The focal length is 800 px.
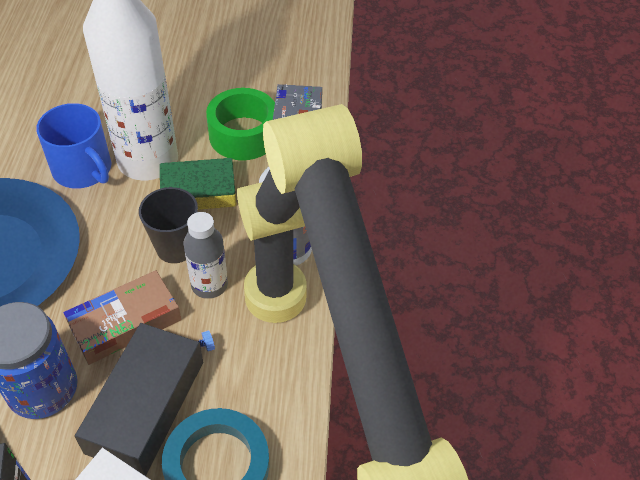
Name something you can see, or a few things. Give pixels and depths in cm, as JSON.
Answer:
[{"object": "box", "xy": [121, 315], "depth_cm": 94.9}, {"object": "sponge", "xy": [202, 181], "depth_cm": 108.3}]

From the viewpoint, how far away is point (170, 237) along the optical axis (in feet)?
3.213

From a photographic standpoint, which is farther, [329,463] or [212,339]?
[329,463]

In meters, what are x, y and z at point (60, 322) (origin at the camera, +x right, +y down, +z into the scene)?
(-0.319, 0.101, 0.978)

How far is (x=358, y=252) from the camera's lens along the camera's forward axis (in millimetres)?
594

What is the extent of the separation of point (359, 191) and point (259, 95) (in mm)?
918

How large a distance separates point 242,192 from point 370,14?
1822 mm

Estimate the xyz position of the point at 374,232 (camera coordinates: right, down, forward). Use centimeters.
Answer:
(13.6, -1.9, 198.0)

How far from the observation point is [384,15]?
2518 mm

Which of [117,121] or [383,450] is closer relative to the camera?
[383,450]

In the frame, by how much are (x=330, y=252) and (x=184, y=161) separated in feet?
1.835

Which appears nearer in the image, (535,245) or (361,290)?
(361,290)

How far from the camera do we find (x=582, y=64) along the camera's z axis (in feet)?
7.863

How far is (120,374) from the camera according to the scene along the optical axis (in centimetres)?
88.1

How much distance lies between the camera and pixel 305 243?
1.016 metres

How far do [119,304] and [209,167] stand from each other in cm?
24.3

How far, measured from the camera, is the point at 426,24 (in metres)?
2.496

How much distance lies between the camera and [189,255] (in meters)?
0.942
